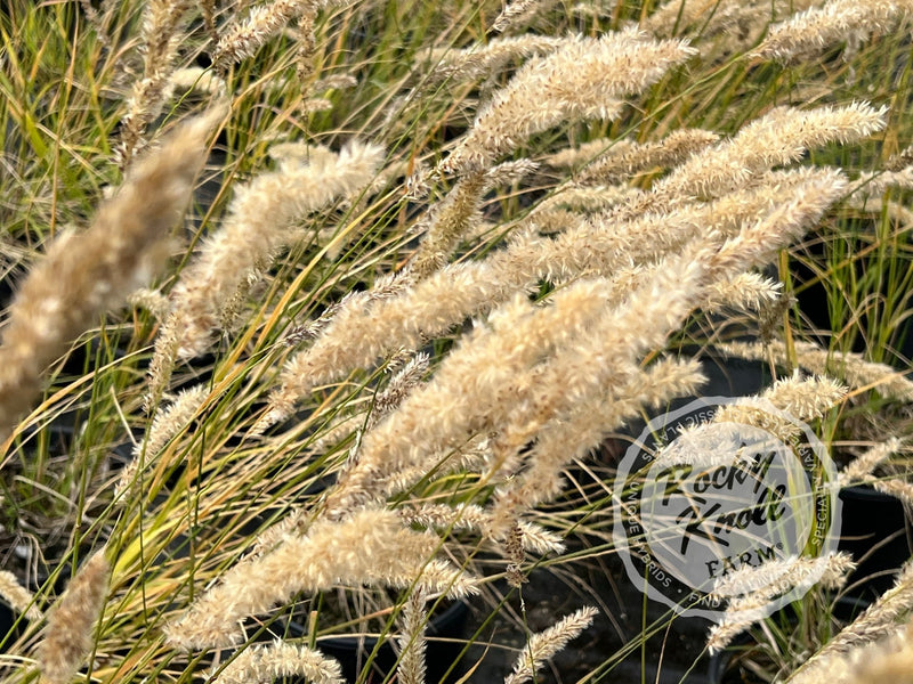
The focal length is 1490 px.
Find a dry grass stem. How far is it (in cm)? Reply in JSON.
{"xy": [316, 571], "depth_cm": 41.1}
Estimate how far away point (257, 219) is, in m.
0.41
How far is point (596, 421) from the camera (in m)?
0.43
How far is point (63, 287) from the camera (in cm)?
34.6
